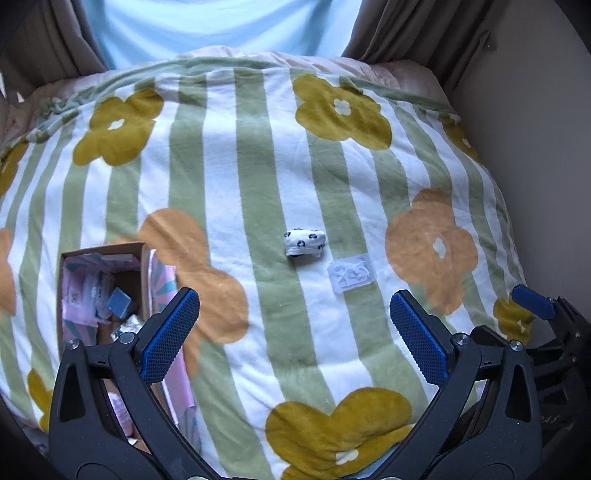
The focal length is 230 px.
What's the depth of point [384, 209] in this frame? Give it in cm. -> 45.3 cm
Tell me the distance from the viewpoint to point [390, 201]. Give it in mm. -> 460 mm
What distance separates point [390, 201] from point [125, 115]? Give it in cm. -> 68.7 cm
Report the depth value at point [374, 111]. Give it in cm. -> 52.8 cm
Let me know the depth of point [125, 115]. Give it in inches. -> 16.3 in
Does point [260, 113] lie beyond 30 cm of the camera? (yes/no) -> yes
